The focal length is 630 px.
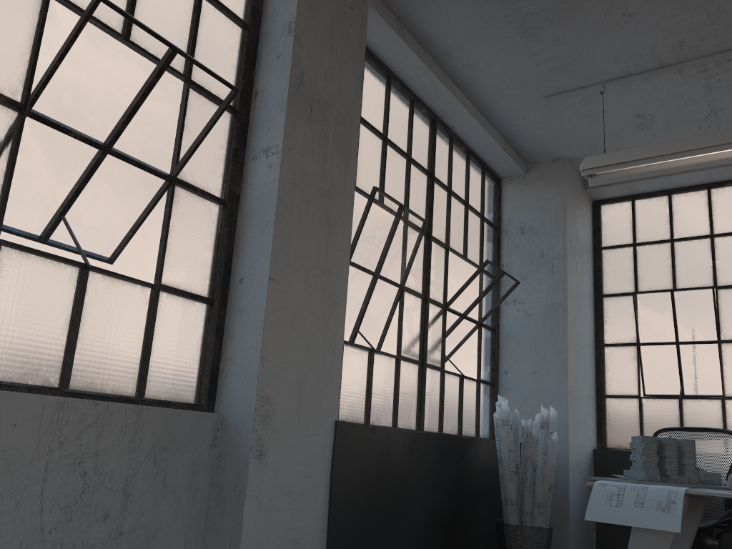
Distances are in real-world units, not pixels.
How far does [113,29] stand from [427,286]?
2683 millimetres

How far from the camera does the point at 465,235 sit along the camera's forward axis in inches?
195

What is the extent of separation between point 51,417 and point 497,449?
9.29ft

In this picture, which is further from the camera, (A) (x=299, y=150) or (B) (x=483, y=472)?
(B) (x=483, y=472)

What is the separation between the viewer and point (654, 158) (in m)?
3.86

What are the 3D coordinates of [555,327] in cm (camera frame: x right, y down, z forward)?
(150, 28, 503)

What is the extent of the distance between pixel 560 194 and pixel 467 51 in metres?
1.75

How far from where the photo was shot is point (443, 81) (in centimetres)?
423

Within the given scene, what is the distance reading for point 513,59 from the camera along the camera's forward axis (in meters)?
4.06

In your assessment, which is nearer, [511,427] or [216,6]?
[216,6]

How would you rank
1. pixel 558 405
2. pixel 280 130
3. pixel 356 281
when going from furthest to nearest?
1. pixel 558 405
2. pixel 356 281
3. pixel 280 130

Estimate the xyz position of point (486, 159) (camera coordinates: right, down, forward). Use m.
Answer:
(1.00, -1.10, 5.26)

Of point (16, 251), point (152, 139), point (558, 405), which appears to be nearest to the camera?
point (16, 251)

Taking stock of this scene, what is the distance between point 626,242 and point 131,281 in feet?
15.3

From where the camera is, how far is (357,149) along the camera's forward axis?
329 centimetres

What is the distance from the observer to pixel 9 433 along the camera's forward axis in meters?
1.90

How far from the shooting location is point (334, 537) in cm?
285

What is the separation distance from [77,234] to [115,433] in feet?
2.73

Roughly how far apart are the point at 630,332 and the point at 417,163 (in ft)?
8.51

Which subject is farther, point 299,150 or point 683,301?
point 683,301

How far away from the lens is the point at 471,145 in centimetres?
503

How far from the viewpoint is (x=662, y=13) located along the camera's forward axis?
11.7 feet

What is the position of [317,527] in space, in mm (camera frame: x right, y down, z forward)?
(-212, 1033, 2784)
